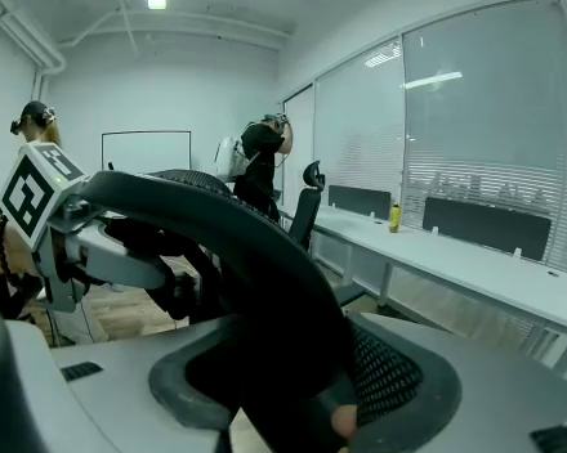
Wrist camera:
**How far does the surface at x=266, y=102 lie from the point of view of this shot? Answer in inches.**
115.9 inches

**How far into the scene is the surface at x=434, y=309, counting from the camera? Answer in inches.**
50.1 inches

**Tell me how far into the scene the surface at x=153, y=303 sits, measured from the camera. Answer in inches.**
64.9 inches

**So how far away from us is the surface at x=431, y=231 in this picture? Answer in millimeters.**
1162 millimeters

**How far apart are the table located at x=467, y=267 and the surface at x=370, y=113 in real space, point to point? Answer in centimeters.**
148.0 centimeters

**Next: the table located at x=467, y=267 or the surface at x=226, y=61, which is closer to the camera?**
The table located at x=467, y=267

